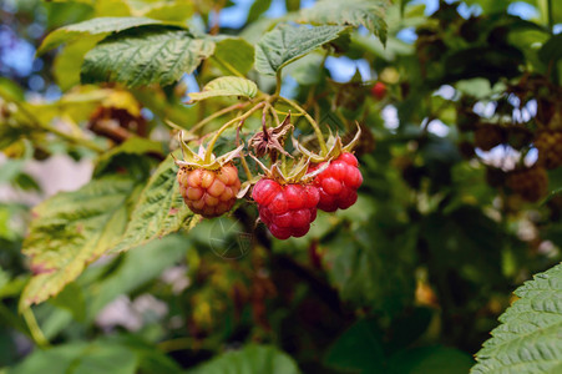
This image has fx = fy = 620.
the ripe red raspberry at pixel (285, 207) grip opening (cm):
2
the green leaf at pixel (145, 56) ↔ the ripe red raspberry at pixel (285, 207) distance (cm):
8
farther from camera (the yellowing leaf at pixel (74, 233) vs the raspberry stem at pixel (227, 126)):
yellowing leaf
